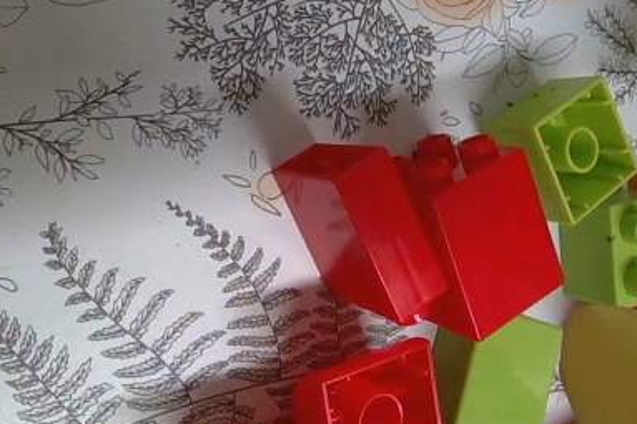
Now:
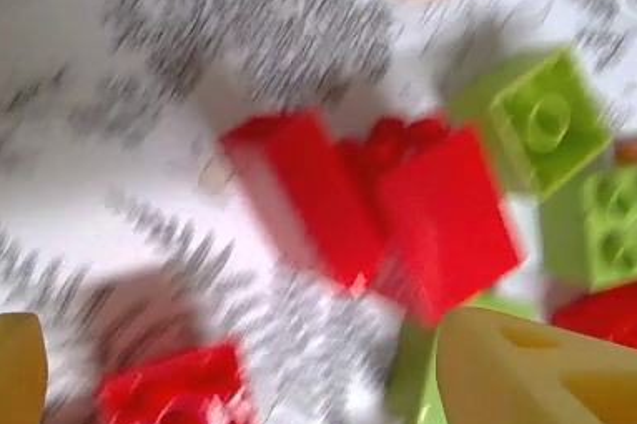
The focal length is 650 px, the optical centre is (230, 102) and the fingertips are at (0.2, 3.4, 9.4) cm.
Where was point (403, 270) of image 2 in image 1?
[450, 288]
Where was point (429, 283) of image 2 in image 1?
[475, 302]
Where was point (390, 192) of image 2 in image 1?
[442, 210]
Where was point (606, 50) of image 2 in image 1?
[622, 86]
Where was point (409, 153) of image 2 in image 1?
[463, 175]
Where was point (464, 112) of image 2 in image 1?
[503, 137]
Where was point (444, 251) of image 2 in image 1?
[491, 271]
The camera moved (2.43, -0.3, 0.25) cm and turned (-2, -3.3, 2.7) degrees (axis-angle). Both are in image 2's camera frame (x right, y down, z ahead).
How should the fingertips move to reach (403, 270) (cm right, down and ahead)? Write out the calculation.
In image 1: (450, 288)
Lens distortion: small
Without the rotation = (450, 288) rotated by (2, 3.3, -2.7) degrees = (499, 256)
Parallax in x = 499 - 403 = 96 px
Pixels from centre = 499 - 230 = 269 px
Depth = (focal length * move right - pixels from centre * move ahead) / parallax = (650 * 2.43 - 269 * 0.25) / 96 = (1579.5 - 67.25) / 96 = 1512.25 / 96 = 15.8 cm
Right of the camera = (x - centre x) * depth / focal length = (403 - 230) * 15.8 / 650 = 4.2 cm
Down from the camera = (y - centre y) * depth / focal length = (270 - 102) * 15.8 / 650 = 4.1 cm
From the fingertips = (right, down, depth) - fingertips = (4.2, 4.1, 15.8) - (0.2, 3.4, 9.4) = (4.0, 0.7, 6.4) cm
Is that point where the fingertips would close? no
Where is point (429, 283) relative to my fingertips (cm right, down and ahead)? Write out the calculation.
In image 1: (475, 302)
Lens distortion: small
Without the rotation = (475, 302) rotated by (2, 3.3, -2.7) degrees = (525, 269)
Parallax in x = 525 - 429 = 96 px
Pixels from centre = 525 - 230 = 295 px
Depth = (focal length * move right - pixels from centre * move ahead) / parallax = (650 * 2.43 - 295 * 0.25) / 96 = (1579.5 - 73.75) / 96 = 1505.75 / 96 = 15.7 cm
Right of the camera = (x - centre x) * depth / focal length = (429 - 230) * 15.7 / 650 = 4.8 cm
Down from the camera = (y - centre y) * depth / focal length = (283 - 102) * 15.7 / 650 = 4.4 cm
From the fingertips = (right, down, depth) - fingertips = (4.8, 4.4, 15.7) - (0.2, 3.4, 9.4) = (4.6, 1.0, 6.3) cm
Is that point where the fingertips would close? no
